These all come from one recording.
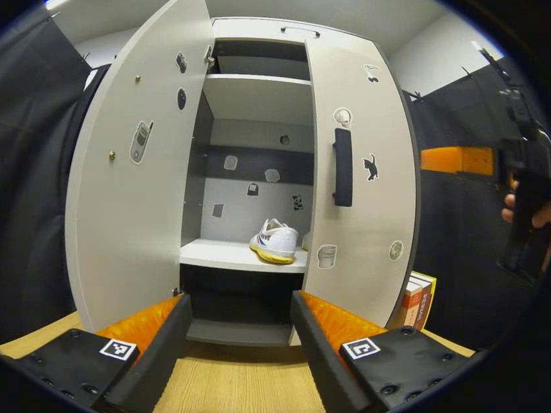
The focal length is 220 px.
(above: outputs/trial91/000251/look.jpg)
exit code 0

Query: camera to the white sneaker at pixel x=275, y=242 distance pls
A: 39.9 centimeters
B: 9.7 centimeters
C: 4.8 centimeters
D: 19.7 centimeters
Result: A: 39.9 centimeters
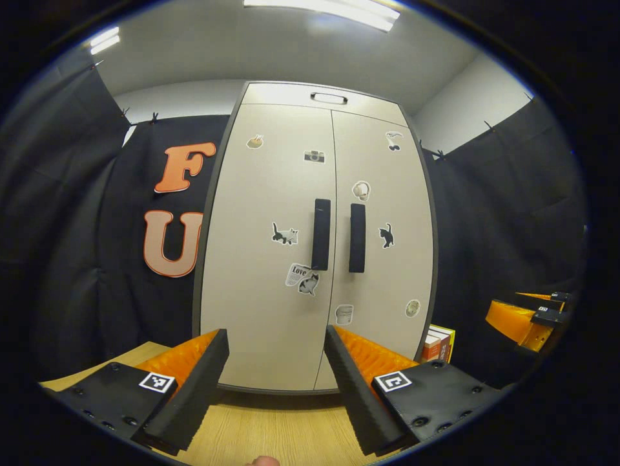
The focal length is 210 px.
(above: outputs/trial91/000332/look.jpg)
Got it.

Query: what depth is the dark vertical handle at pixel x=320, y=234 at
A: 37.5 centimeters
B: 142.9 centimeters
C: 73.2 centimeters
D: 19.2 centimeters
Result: A: 37.5 centimeters
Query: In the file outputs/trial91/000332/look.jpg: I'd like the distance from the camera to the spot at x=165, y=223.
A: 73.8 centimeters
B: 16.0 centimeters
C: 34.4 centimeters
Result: A: 73.8 centimeters
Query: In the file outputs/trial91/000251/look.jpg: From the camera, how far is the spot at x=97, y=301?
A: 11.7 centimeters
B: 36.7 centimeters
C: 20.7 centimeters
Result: A: 11.7 centimeters
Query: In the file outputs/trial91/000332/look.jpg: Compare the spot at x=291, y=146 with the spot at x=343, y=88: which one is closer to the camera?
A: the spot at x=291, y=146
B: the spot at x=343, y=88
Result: A: the spot at x=291, y=146
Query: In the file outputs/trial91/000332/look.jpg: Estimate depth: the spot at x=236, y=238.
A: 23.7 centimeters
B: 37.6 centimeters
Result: B: 37.6 centimeters
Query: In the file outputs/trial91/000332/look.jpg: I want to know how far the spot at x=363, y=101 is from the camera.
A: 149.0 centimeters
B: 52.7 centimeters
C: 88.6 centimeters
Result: B: 52.7 centimeters
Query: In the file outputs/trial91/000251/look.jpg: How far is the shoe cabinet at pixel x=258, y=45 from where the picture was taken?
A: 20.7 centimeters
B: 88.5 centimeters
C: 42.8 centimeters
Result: C: 42.8 centimeters
